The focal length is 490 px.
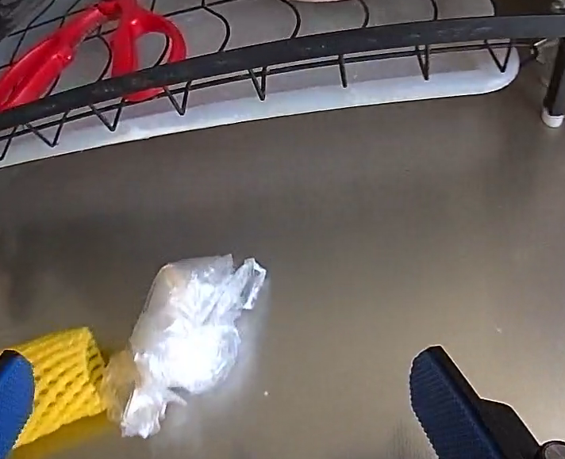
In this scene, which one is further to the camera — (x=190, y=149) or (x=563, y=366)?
(x=190, y=149)

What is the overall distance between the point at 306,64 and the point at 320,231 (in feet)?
0.251

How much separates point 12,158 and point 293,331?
180 mm

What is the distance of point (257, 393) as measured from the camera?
19.1cm

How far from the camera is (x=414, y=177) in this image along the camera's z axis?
0.743 ft

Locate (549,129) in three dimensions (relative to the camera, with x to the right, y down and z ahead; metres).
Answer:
(0.141, -0.051, 0.225)

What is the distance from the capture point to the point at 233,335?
189 millimetres

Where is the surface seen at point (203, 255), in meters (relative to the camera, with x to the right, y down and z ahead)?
(-0.037, 0.012, 0.227)

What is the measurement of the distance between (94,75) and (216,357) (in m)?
0.173

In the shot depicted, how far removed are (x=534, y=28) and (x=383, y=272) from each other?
0.121 m

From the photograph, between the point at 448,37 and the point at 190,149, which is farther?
the point at 190,149

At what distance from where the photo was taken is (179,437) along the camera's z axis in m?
0.187

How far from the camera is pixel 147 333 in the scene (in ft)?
0.577

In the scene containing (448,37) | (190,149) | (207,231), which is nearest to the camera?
(448,37)

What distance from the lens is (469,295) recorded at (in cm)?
19.4

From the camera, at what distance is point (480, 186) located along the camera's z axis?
218 mm

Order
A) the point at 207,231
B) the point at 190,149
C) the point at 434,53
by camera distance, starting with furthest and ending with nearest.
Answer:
the point at 190,149, the point at 207,231, the point at 434,53

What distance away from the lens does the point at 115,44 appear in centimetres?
24.1

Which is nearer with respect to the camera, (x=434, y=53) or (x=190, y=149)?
(x=434, y=53)

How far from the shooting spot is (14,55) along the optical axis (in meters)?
0.290

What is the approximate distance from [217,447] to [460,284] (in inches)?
4.75

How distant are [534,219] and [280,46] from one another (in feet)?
0.446

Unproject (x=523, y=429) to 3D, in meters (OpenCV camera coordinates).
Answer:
(0.047, 0.038, 0.080)
